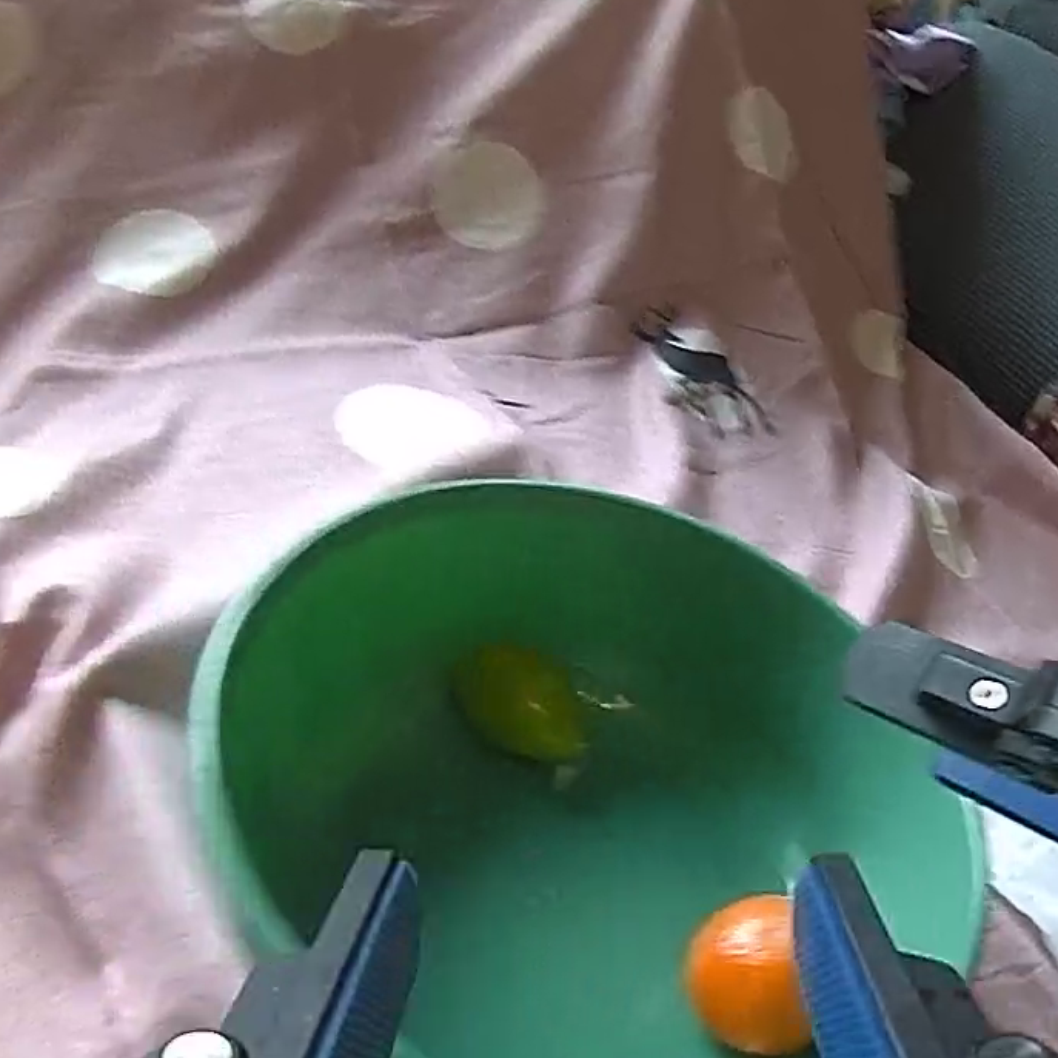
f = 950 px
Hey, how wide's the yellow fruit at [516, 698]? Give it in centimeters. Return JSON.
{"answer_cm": 4.3}
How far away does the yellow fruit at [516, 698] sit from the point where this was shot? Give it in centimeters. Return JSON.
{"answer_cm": 29.7}
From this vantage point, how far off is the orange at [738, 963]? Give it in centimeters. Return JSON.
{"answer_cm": 23.8}
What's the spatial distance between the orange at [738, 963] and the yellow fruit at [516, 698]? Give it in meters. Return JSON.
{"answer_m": 0.110}
